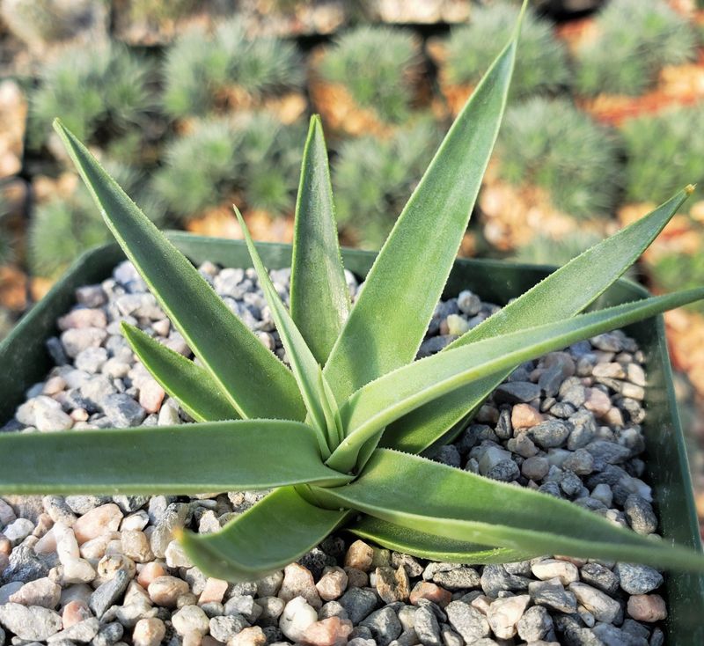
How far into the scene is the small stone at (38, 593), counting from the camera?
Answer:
~7.4 in
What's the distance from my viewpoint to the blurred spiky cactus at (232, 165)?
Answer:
~14.7 in
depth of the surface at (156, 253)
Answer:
~7.8 in
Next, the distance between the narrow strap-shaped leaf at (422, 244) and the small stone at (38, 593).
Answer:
~3.3 in
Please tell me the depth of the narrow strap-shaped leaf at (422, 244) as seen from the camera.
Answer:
~8.1 in
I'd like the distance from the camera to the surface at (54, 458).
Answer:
~6.4 in
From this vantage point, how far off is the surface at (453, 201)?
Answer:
~8.0 in
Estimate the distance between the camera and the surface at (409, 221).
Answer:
~8.1 in
